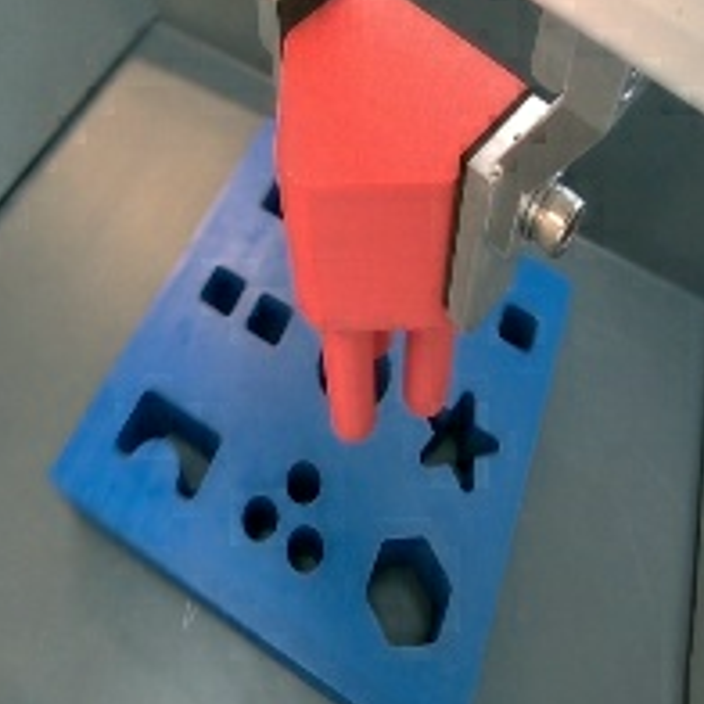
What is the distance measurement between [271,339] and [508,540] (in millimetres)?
173

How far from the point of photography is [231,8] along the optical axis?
1.533 feet

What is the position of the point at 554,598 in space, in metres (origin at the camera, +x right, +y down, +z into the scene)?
(0.122, 0.111, 0.338)

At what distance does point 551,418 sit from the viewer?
0.382m

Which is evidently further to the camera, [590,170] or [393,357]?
[590,170]

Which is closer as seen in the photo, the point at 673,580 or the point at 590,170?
the point at 673,580

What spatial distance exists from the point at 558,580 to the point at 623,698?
2.24 inches

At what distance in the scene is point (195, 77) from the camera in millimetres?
477

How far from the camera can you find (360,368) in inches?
6.39

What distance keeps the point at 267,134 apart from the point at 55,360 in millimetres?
182

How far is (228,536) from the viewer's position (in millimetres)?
290

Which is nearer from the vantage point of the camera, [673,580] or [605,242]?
[673,580]

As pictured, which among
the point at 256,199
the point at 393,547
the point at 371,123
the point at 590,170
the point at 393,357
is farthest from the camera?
the point at 590,170

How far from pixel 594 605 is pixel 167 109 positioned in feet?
1.376

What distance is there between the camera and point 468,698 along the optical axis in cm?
27.0

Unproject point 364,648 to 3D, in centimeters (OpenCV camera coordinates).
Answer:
(0.6, 10.7, 27.5)

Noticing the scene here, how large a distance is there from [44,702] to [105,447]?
0.105 meters

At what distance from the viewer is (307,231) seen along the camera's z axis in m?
0.116

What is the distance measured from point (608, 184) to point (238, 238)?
27.2cm

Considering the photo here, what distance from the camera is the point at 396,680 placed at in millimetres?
271

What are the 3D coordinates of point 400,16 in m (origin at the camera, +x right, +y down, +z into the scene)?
(0.011, -0.060, 0.130)

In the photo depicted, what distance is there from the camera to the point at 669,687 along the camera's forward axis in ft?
1.062

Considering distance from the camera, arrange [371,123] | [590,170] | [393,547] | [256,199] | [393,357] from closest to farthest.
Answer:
1. [371,123]
2. [393,547]
3. [393,357]
4. [256,199]
5. [590,170]
